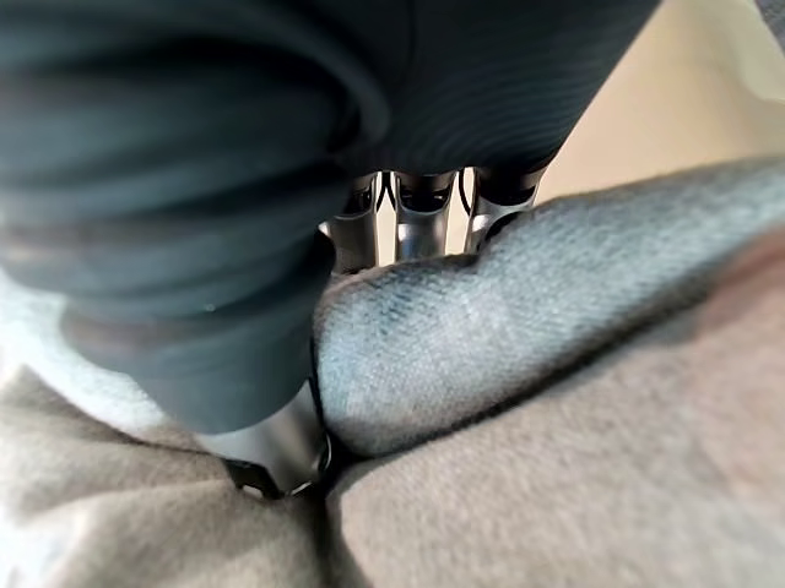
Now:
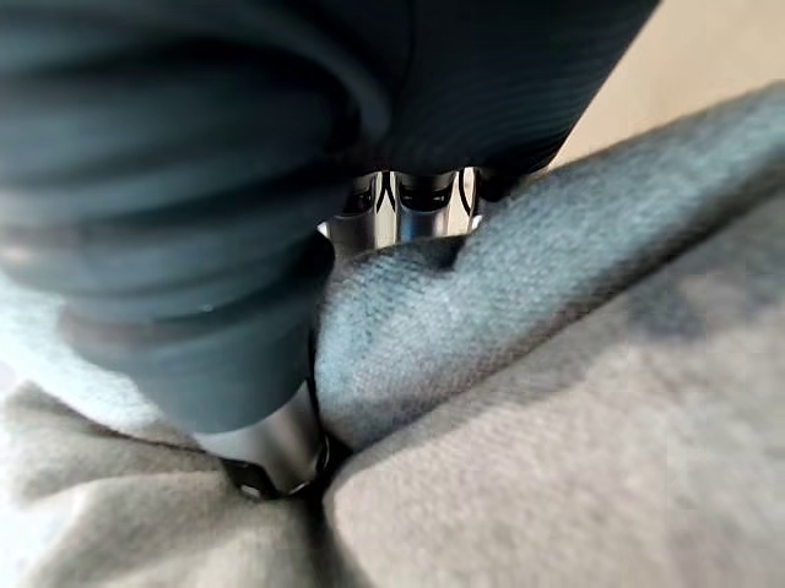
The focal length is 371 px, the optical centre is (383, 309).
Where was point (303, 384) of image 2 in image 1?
on the gripper
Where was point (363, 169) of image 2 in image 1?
on the gripper
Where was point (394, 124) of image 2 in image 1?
on the gripper
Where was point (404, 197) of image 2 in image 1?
on the gripper
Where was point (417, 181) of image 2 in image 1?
on the gripper
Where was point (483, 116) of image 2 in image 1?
on the gripper
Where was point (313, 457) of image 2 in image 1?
on the gripper
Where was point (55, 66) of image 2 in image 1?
on the gripper
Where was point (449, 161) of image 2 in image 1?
on the gripper
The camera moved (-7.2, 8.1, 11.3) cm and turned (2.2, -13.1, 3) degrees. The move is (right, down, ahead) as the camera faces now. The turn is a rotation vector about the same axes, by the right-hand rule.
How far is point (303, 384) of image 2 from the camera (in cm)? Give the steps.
In image 1: it moves with the camera, so can't triangulate
Depth ≈ 7.6 cm
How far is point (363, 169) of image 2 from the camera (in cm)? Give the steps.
In image 1: it moves with the camera, so can't triangulate
Depth ≈ 6.8 cm
